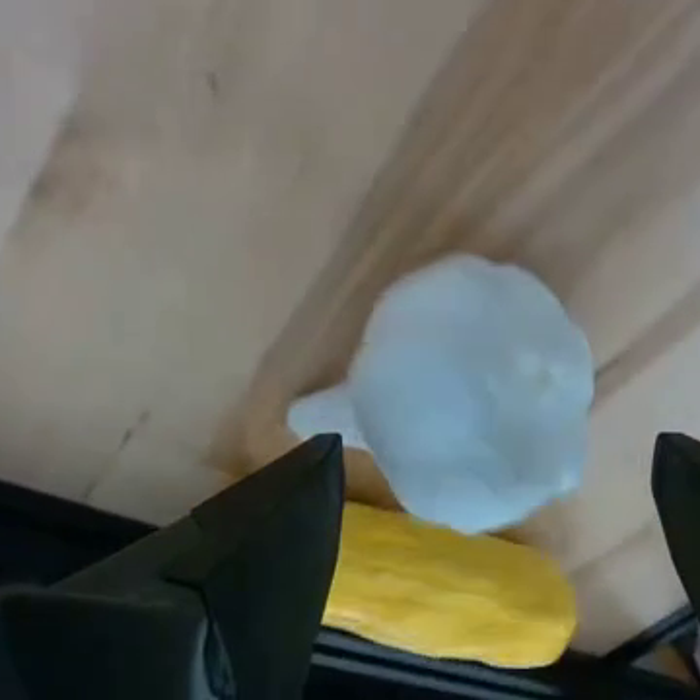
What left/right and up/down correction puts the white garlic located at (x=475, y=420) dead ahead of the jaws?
0.4 centimeters to the left / 0.3 centimeters up.
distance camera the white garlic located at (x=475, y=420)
Approximately 12.1 centimeters.
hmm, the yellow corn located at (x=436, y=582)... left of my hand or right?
Left.
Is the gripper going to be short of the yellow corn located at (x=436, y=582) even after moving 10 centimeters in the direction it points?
No.
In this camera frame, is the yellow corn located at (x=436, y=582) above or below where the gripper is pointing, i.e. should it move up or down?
Down.
